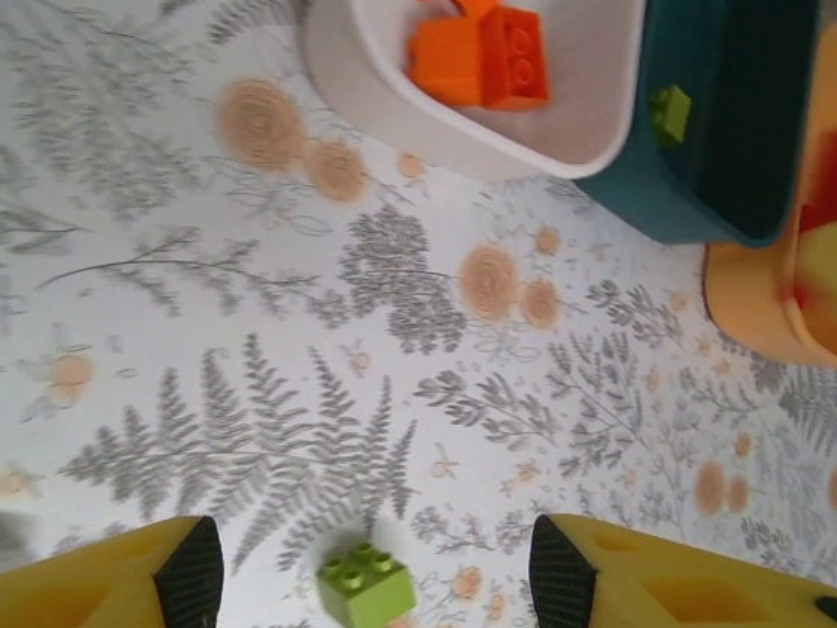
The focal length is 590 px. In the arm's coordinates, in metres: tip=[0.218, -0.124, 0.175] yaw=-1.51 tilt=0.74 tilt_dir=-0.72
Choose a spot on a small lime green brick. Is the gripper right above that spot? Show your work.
Small lime green brick: at (365, 586)
Where the gripper would land: (152, 432)
Offset right in the picture: about 0.080 m
Offset up in the picture: about -0.068 m
Picture right, in the arm's axes = (cos(yaw), sin(yaw)) = (cos(-1.51), sin(-1.51)) = (0.061, -0.998)
Picture up, in the arm's axes = (-sin(yaw), cos(yaw)) = (0.998, 0.061)
Move = offset right * picture right + offset up * picture up = 0.080 * (0.061, -0.998) + (-0.068) * (0.998, 0.061) = (-0.063, -0.084) m
Goal = tip + move = (0.218, -0.124) + (-0.063, -0.084) = (0.155, -0.208) m
Length of the move = sqrt((-0.063)^2 + (-0.084)^2) = 0.105 m
Lined up (within 0.02 m)? 0.105 >= 0.02, so no
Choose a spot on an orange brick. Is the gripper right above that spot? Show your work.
Orange brick: at (444, 47)
Where the gripper would land: (152, 432)
Offset right in the picture: about 0.127 m
Offset up in the picture: about 0.177 m
Picture right, in the arm's axes = (cos(yaw), sin(yaw)) = (cos(-1.51), sin(-1.51)) = (0.061, -0.998)
Picture up, in the arm's axes = (-sin(yaw), cos(yaw)) = (0.998, 0.061)
Move = offset right * picture right + offset up * picture up = 0.127 * (0.061, -0.998) + 0.177 * (0.998, 0.061) = (0.184, -0.116) m
Goal = tip + move = (0.218, -0.124) + (0.184, -0.116) = (0.402, -0.240) m
Length of the move = sqrt(0.184^2 + (-0.116)^2) = 0.218 m
Lined up (within 0.02 m)? 0.218 >= 0.02, so no
